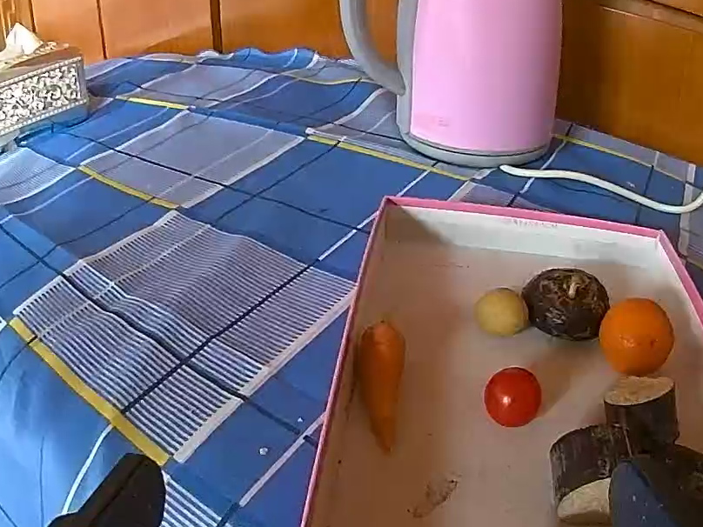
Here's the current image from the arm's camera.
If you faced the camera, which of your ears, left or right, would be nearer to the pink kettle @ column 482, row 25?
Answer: Left
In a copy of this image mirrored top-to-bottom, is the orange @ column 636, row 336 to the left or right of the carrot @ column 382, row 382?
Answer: Right
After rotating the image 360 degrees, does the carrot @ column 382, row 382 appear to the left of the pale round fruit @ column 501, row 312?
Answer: Yes
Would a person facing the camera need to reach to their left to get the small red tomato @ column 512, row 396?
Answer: Yes
